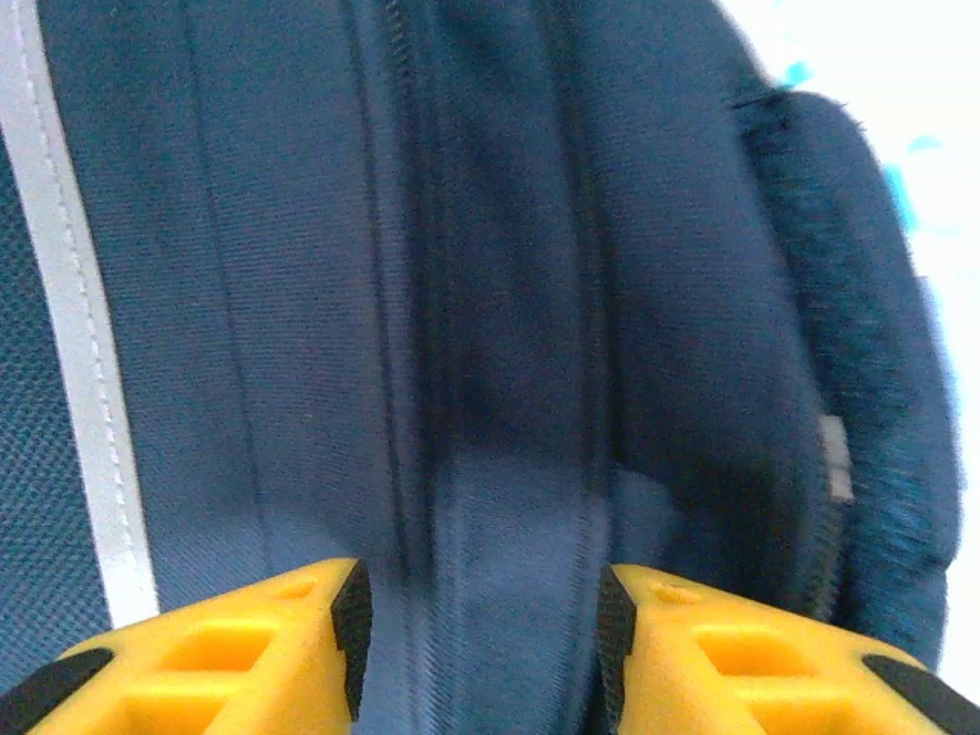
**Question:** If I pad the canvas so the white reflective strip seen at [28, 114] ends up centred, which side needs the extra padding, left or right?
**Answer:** left

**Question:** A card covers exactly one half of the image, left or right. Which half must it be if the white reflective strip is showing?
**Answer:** right

